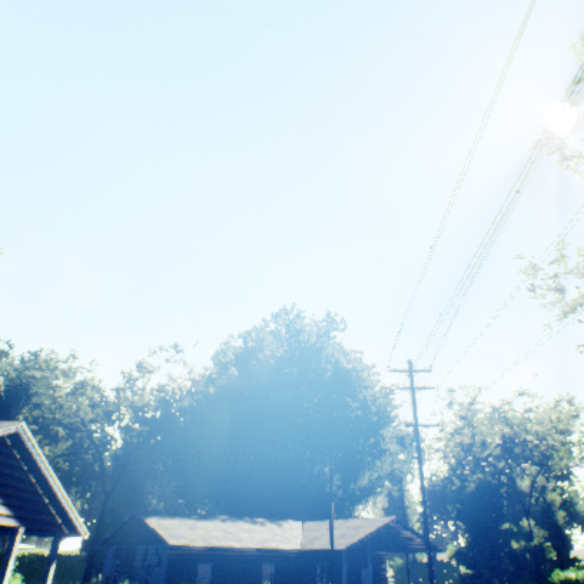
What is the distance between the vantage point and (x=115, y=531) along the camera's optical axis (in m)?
34.3

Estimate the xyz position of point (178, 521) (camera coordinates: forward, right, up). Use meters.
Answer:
(31.64, -7.78, -16.05)

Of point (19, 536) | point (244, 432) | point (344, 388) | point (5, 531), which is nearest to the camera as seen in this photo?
point (19, 536)

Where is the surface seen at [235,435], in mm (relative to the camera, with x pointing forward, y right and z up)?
(52795, -6386, -16894)

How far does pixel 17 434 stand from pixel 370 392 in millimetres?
54311

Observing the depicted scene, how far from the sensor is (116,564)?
3296cm

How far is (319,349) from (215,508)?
43078 mm

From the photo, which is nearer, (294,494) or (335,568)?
(335,568)

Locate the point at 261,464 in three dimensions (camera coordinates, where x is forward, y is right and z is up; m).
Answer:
(46.97, -3.05, -18.03)

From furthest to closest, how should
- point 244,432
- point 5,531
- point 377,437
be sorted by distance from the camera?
point 377,437 → point 244,432 → point 5,531

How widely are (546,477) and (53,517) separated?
59.3 meters

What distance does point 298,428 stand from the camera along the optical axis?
48390 mm

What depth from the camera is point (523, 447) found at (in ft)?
140

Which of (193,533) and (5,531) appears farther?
(193,533)

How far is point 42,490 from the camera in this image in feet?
45.1

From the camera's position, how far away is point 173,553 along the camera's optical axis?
2800 cm

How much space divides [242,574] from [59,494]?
2118 cm

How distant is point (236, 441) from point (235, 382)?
61.9 feet

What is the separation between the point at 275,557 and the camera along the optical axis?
105 ft

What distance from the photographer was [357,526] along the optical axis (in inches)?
1328

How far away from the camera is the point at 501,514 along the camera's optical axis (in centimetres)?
5486

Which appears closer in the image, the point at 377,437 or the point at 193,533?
the point at 193,533

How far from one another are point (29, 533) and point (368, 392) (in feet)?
152
